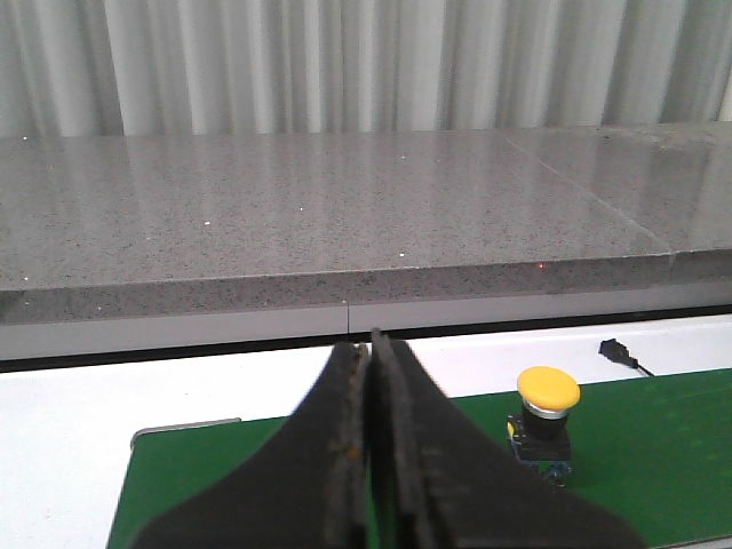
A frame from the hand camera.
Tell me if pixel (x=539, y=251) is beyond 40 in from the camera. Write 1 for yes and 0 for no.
0
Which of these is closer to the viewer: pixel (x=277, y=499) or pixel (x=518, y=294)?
Between pixel (x=518, y=294) and pixel (x=277, y=499), the nearer to the camera turns out to be pixel (x=277, y=499).
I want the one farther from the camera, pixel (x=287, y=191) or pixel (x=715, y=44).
Between pixel (x=715, y=44) and pixel (x=287, y=191), the one that lies farther from the camera is pixel (x=715, y=44).
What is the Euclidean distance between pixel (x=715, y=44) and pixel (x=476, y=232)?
The 3D distance between pixel (x=715, y=44) and pixel (x=476, y=232) comes to 33.6 in.
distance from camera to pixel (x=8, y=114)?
The estimated depth of pixel (x=8, y=114) from the camera is 41.4 in.
